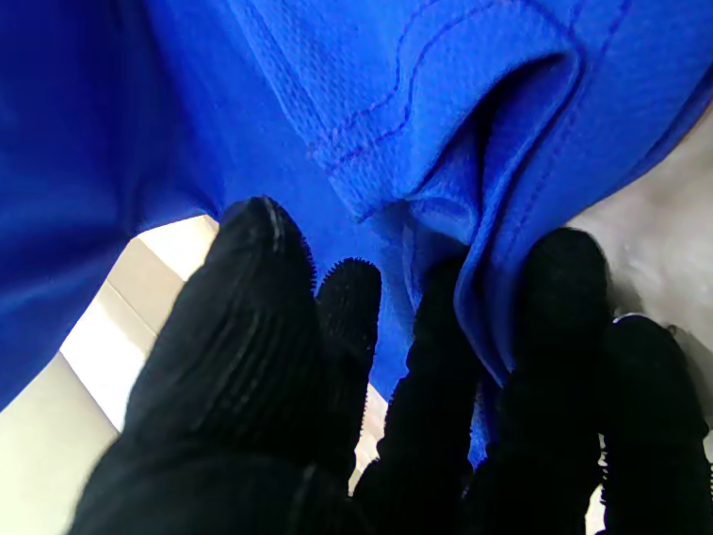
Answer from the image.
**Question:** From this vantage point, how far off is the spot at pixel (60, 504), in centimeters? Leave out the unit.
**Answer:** 42.7

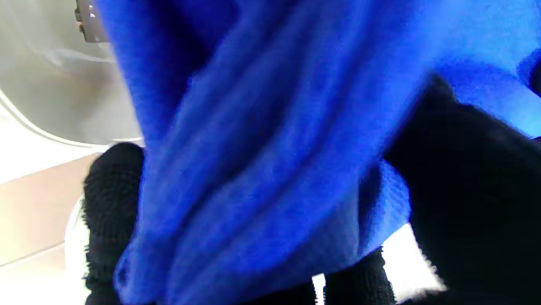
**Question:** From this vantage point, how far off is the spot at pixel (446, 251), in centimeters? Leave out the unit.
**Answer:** 6.0

